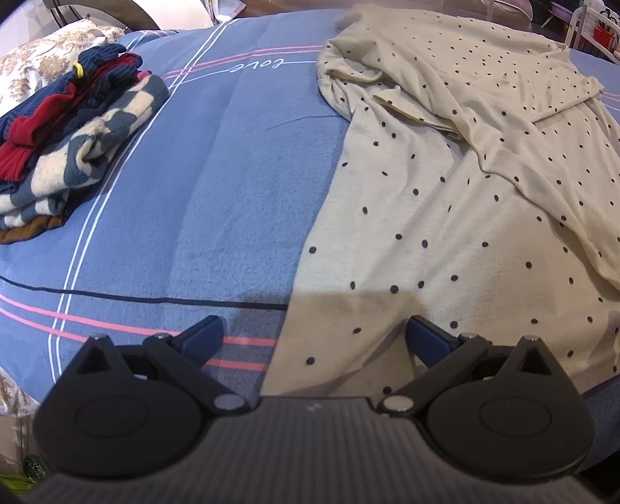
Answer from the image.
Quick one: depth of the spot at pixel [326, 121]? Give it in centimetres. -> 21.8 cm.
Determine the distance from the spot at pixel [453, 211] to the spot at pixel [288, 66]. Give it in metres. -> 0.240 m.
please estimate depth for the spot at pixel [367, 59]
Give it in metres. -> 0.238 m.
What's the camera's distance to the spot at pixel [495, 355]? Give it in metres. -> 0.079 m.
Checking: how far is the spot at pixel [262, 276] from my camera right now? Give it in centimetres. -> 15.7 cm.
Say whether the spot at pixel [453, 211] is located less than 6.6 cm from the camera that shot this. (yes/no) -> No.
